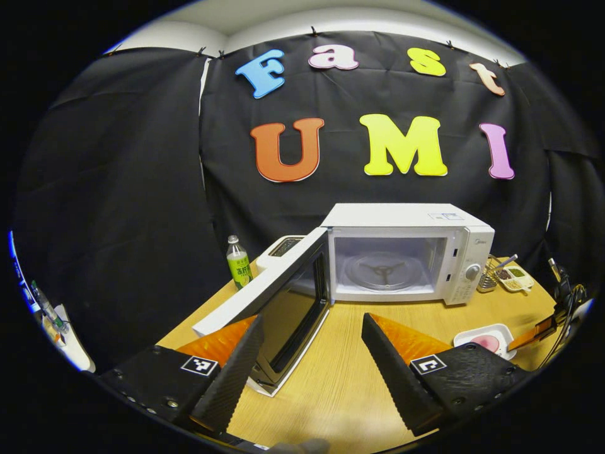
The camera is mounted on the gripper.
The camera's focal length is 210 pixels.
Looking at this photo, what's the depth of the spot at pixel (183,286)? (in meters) 0.744 meters
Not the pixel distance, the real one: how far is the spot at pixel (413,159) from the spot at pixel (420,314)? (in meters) 0.625 meters
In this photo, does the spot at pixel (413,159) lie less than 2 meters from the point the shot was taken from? yes
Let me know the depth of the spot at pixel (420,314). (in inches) 15.4 inches
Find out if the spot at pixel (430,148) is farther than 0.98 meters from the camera no
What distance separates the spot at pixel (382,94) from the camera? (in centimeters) 60.7 centimeters
